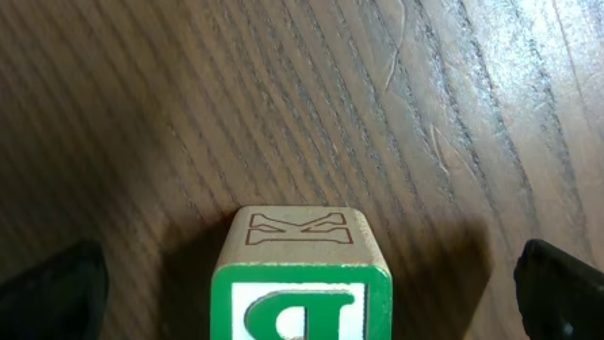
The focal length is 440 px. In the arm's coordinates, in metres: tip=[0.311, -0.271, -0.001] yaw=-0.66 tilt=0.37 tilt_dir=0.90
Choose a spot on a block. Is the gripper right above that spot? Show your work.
Block: at (302, 278)
Going straight down, the gripper lands at: (303, 265)
Error right in the picture ≈ 0.000 m
Error up in the picture ≈ 0.009 m, after correcting for the viewing angle (in raw pixels, the point is below the landing spot)
Picture right, in the arm's axes = (cos(yaw), sin(yaw)) = (cos(-0.66), sin(-0.66)) = (0.790, -0.613)
Picture up, in the arm's axes = (-sin(yaw), cos(yaw)) = (0.613, 0.790)
Move = error right · picture right + error up · picture up = 0.000 · (0.790, -0.613) + 0.009 · (0.613, 0.790) = (0.006, 0.007) m
New position = tip + move = (0.311, -0.271) + (0.006, 0.007) = (0.317, -0.264) m
Length of the move = √(0.006² + 0.007²) = 0.009 m
Lined up (within 0.02 m)? 0.009 < 0.02, so yes
